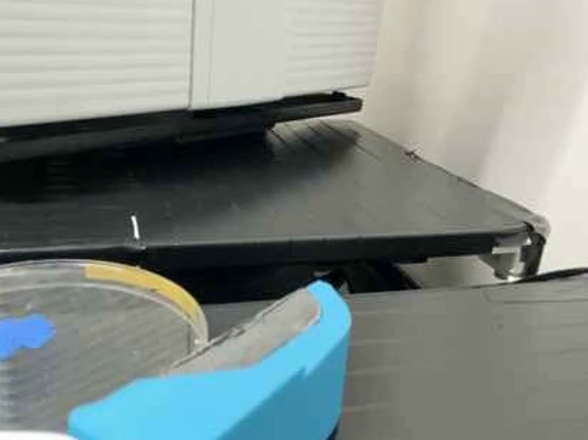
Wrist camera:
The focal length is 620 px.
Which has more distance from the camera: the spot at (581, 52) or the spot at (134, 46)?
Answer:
The spot at (581, 52).
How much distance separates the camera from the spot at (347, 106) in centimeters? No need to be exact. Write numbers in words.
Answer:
Forty-nine centimetres.
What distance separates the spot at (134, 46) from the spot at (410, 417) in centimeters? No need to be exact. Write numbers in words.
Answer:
Twenty-four centimetres.
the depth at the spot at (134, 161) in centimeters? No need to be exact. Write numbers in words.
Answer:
Thirty-seven centimetres.
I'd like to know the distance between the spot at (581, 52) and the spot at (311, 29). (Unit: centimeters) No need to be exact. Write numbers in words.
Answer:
Sixteen centimetres.
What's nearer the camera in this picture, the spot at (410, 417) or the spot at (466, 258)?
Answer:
The spot at (410, 417).
